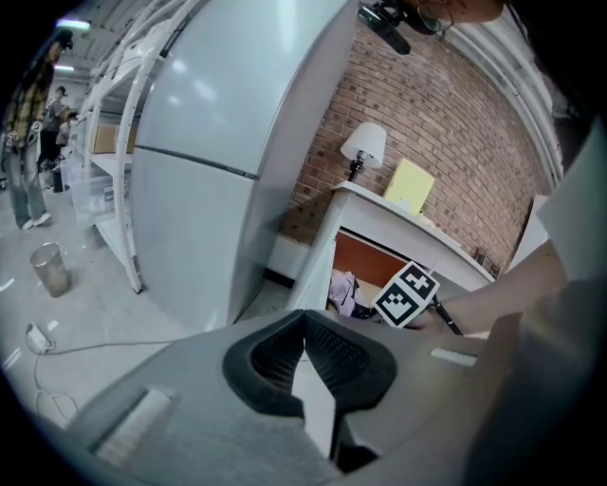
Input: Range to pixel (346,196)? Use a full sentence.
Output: Pixel (346,196) sits 31.3 cm from the camera.
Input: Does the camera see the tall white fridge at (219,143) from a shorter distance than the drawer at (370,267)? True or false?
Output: True.
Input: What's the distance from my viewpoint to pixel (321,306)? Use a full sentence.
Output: The depth of pixel (321,306) is 22.3 cm.
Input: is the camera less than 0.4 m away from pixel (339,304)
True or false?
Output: True.
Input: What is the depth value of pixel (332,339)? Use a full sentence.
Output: The distance between the lens and pixel (332,339) is 7.5 cm.
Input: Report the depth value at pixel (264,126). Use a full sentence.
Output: From the viewpoint of this photo, pixel (264,126) is 22.0 cm away.
